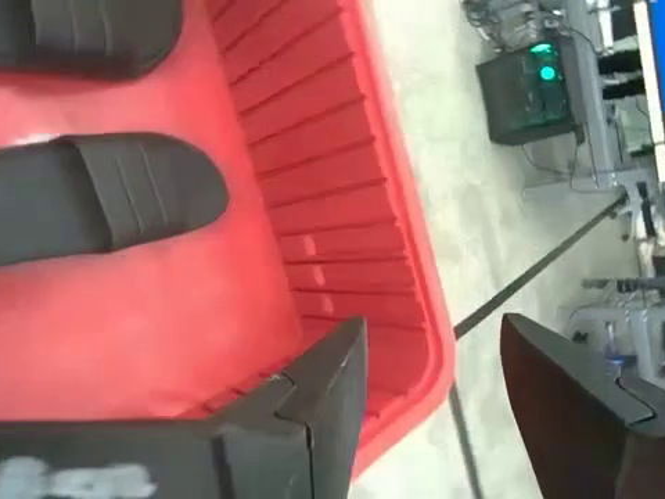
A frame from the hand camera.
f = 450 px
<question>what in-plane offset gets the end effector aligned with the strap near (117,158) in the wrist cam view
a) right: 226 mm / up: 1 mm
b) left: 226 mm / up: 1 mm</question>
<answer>b) left: 226 mm / up: 1 mm</answer>
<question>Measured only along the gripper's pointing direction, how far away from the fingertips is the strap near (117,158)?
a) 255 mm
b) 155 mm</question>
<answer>a) 255 mm</answer>
